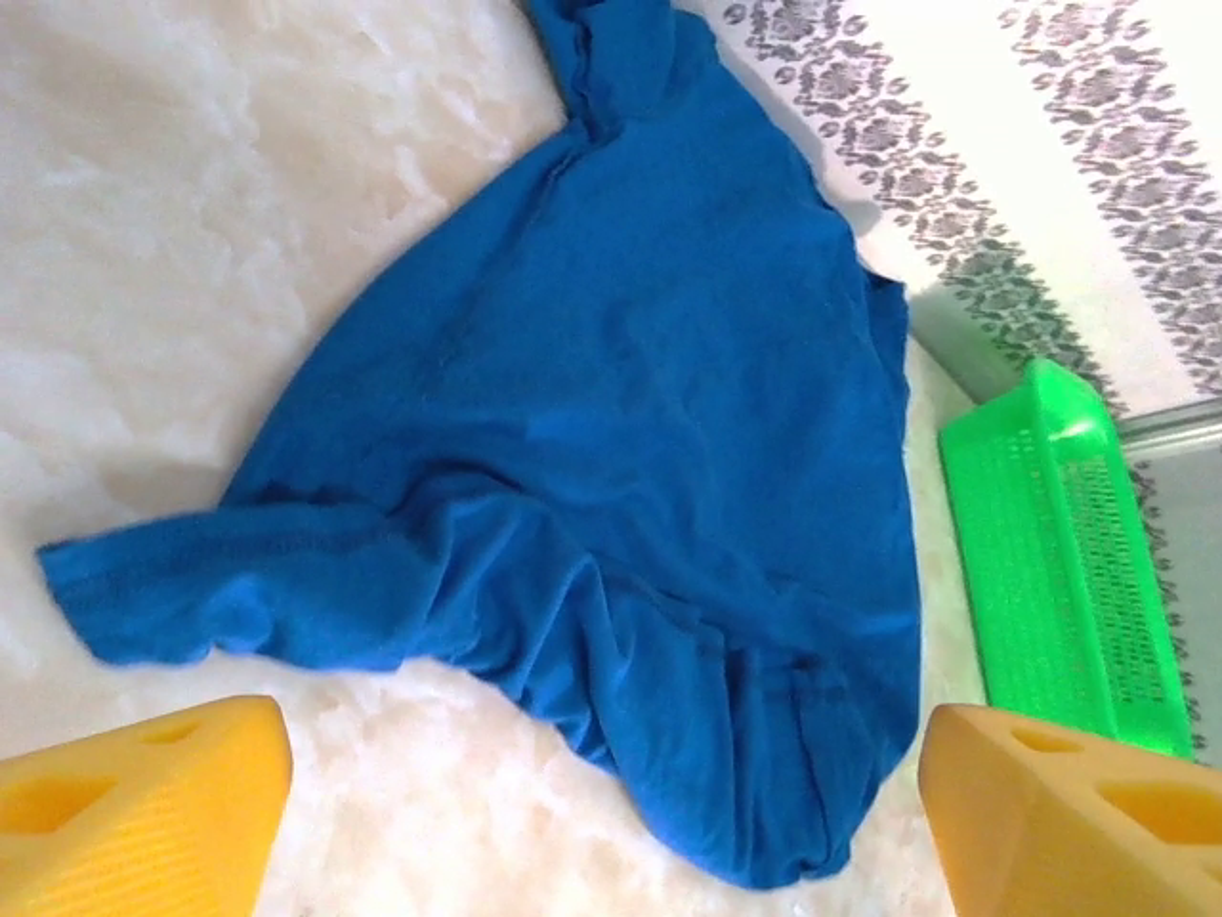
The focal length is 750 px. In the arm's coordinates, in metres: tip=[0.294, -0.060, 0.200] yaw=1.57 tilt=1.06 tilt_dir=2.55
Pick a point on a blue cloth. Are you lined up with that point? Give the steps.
Blue cloth: at (583, 467)
Spot straight below the gripper: (156, 734)
Offset right in the picture ≈ 0.154 m
Offset up in the picture ≈ 0.118 m
Picture right, in the arm's axes = (cos(yaw), sin(yaw)) = (cos(1.57), sin(1.57)) = (0.001, 1.000)
Picture up, in the arm's axes = (-sin(yaw), cos(yaw)) = (-1.000, 0.001)
Move = offset right × picture right + offset up × picture up = 0.154 × (0.001, 1.000) + 0.118 × (-1.000, 0.001) = (-0.118, 0.154) m
New position = tip + move = (0.294, -0.060) + (-0.118, 0.154) = (0.176, 0.094) m
Length of the move = √((-0.118)² + 0.154²) = 0.194 m
Lined up (within 0.02 m)? 0.194 ≥ 0.02, so no
